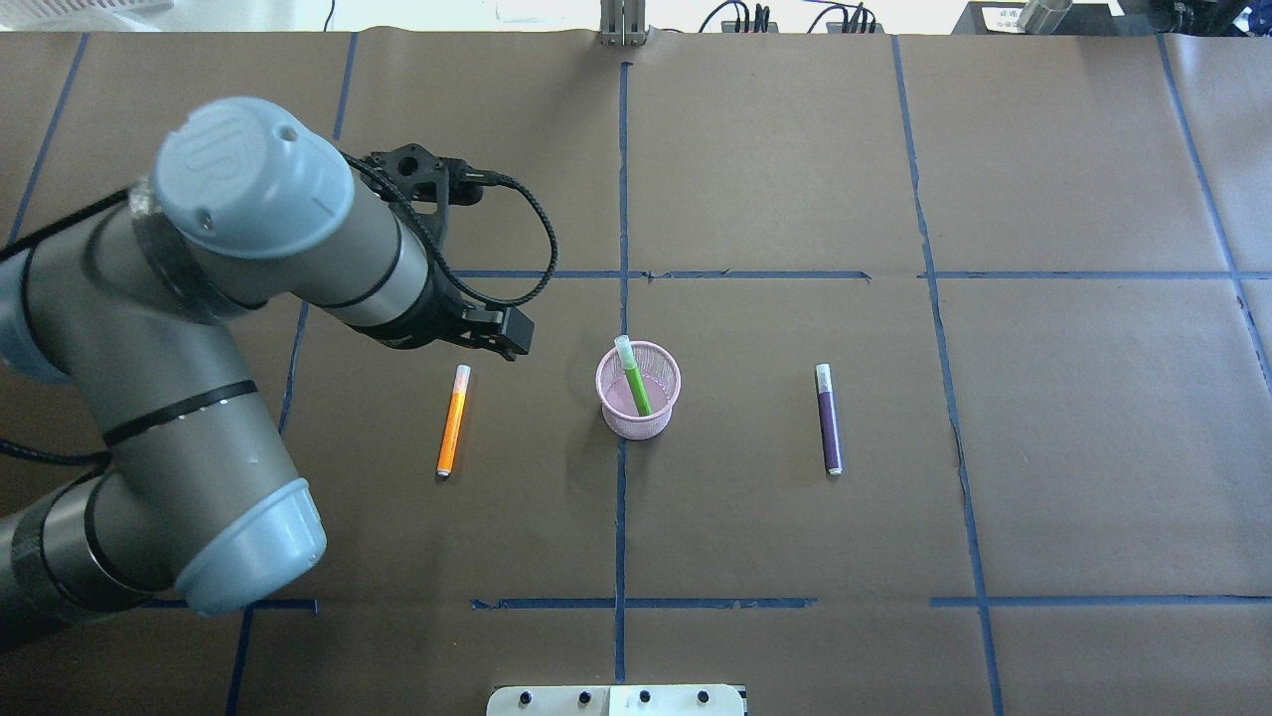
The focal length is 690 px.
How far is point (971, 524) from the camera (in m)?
0.789
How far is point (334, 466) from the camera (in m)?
0.803
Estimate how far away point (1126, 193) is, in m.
0.943
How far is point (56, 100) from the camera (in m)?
0.984
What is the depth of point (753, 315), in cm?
88.1
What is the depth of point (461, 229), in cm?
91.6
